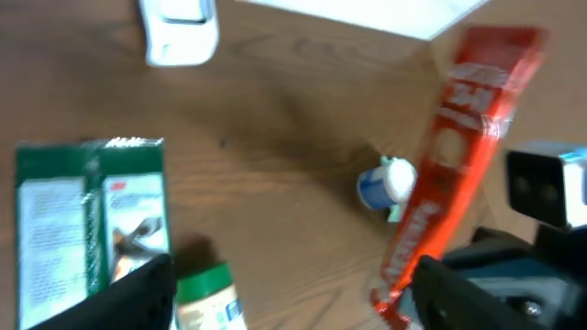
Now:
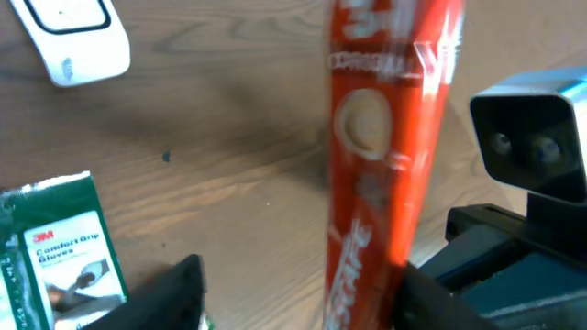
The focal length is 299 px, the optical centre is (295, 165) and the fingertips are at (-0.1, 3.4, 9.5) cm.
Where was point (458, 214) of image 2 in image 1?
[480, 230]
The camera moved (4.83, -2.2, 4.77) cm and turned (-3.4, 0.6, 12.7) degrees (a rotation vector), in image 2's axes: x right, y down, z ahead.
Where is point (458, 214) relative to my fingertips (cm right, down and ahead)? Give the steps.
Match in image 1: (480, 230)
Lens distortion: small
With the camera's turn undone = (480, 230) rotated by (3.4, -0.6, -12.7) degrees = (482, 170)
Parallax in y = 170 - 214 = -44 px
Pixels from centre = 170 - 165 = 5 px
Depth = (focal length * move down - pixels from centre * move ahead) / parallax = (299 * (-2.2) - 5 * 4.77) / (-44) = (-657.8 - 23.85) / (-44) = -681.65 / (-44) = 15.5 cm
Right of the camera = (x - centre x) * depth / focal length = (458 - 295) * 15.5 / 299 = 8.4 cm
Down from the camera = (y - centre y) * depth / focal length = (214 - 165) * 15.5 / 299 = 2.5 cm
Offset = (right, down, depth) - fingertips = (8.4, 2.5, 15.5) - (-0.1, 3.4, 9.5) = (8.5, -0.9, 6.0) cm
Between the fingers? no
